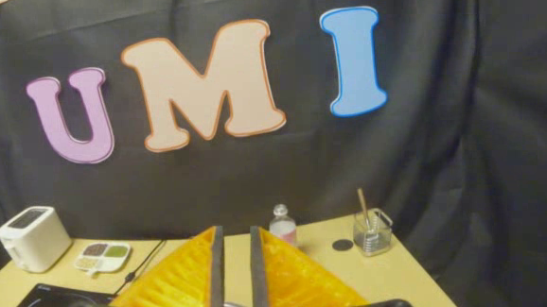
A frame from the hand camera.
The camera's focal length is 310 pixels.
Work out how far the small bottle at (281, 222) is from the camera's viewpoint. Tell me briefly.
The depth of the small bottle at (281, 222) is 26.0 inches.
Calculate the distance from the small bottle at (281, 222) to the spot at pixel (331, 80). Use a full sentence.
The distance separating the small bottle at (281, 222) and the spot at pixel (331, 80) is roughly 16.0 inches.
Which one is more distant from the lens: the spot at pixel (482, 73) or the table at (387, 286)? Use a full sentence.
Of the spot at pixel (482, 73) and the table at (387, 286), the camera is farther from the spot at pixel (482, 73).
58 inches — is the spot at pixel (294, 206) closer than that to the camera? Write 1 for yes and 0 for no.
1
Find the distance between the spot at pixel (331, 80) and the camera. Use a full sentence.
The spot at pixel (331, 80) appears at a camera distance of 29.2 inches.
